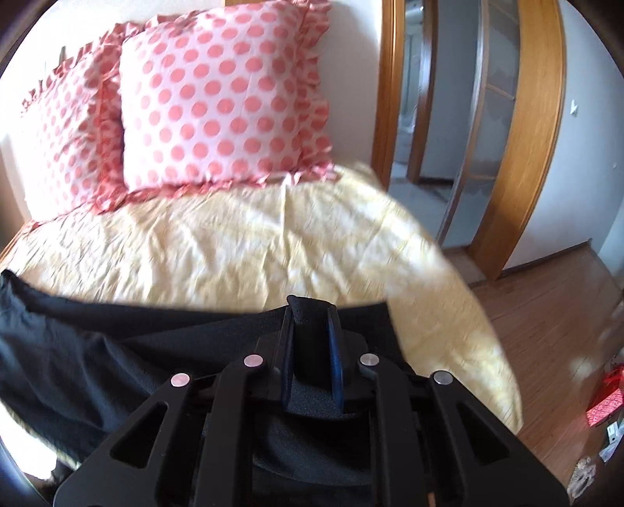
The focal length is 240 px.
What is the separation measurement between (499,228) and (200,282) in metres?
1.51

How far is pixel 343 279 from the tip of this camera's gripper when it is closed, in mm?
110

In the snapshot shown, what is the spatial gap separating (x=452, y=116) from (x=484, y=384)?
96.55 inches

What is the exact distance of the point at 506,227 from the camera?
104.4cm

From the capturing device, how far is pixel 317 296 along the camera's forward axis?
0.22 meters

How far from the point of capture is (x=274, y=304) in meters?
0.21

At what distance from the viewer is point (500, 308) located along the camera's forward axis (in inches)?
40.90

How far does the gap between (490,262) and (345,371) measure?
159.2 cm

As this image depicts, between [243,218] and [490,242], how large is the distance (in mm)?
1476

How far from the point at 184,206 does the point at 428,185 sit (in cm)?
242.3

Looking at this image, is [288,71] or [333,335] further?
[288,71]

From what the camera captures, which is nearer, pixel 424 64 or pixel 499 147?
pixel 499 147

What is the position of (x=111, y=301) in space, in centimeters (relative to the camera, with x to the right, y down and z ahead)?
(-22.4, 5.3, 19.6)

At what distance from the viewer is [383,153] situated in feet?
1.92

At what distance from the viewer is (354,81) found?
0.45 meters

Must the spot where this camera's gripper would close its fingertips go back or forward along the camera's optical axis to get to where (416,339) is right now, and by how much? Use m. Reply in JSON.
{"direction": "forward", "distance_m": 0.054}

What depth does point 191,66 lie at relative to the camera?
0.27m

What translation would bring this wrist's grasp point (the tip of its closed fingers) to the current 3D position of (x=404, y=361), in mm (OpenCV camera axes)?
(72, 49, 37)

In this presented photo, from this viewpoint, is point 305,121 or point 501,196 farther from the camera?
point 501,196

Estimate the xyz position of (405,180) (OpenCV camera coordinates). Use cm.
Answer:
(95.3, -74.1, 223.4)

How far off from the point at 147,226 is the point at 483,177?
4.877ft

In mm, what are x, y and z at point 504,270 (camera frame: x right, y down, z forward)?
(1245, 108, 1177)

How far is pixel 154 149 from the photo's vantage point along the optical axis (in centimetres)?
33.0

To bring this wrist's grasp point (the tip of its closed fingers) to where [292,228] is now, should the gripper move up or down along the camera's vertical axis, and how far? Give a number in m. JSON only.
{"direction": "up", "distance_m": 0.067}

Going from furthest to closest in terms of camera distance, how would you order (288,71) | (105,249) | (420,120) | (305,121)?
(420,120)
(305,121)
(288,71)
(105,249)

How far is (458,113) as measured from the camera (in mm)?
1710

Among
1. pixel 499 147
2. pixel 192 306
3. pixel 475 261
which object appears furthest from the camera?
pixel 475 261
